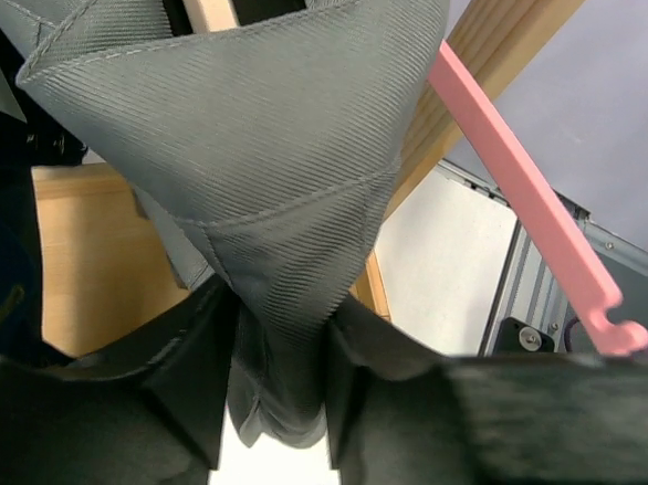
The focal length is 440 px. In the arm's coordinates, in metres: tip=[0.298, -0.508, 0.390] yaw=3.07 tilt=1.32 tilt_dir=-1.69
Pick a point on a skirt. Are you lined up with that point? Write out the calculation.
Skirt: at (261, 143)
Where the gripper would land if lowered vertically: (277, 274)
Error right in the picture ≈ -0.013 m
Error up in the picture ≈ 0.001 m
Picture right, in the arm's axes = (cos(yaw), sin(yaw)) = (cos(3.07), sin(3.07)) = (-0.997, 0.072)
Picture up, in the arm's axes = (-sin(yaw), cos(yaw)) = (-0.072, -0.997)
Move = error right × picture right + error up × picture up = -0.013 × (-0.997, 0.072) + 0.001 × (-0.072, -0.997) = (0.013, -0.002) m
Goal = tip + move = (0.298, -0.508) + (0.013, -0.002) = (0.311, -0.510) m
Length of the move = √(0.013² + (-0.002)²) = 0.013 m
Lined up (within 0.02 m)? 0.013 < 0.02, so yes
